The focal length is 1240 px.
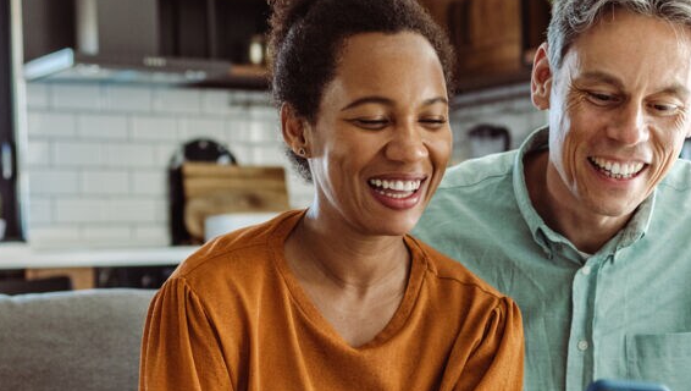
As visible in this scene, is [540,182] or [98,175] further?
[98,175]

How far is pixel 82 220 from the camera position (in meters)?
5.31

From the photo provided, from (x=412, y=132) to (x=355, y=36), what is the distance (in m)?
0.13

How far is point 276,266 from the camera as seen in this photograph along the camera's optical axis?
1.42 meters

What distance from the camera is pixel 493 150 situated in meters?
5.69

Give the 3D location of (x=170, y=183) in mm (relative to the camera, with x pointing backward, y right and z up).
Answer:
(-5504, -777, 50)

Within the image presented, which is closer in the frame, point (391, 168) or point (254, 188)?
point (391, 168)

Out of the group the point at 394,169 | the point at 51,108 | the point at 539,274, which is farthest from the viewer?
the point at 51,108

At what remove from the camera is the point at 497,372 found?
55.8 inches

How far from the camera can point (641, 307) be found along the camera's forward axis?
1654mm

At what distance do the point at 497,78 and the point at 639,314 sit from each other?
3.81 metres

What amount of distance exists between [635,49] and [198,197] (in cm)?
399

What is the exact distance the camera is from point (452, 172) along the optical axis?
5.94 feet

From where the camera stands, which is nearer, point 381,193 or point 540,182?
point 381,193

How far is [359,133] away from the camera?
138 centimetres

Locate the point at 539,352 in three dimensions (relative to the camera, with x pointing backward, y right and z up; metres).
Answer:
(-1.64, 0.26, -0.21)

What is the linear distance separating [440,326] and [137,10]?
393 centimetres

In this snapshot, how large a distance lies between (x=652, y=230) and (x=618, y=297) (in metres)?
0.11

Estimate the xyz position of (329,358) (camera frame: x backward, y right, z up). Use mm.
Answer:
(-1382, -19, -183)

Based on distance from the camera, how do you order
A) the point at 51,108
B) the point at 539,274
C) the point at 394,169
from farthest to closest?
the point at 51,108, the point at 539,274, the point at 394,169

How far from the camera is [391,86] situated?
4.53ft

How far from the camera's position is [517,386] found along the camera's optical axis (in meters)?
1.45

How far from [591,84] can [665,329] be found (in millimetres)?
346
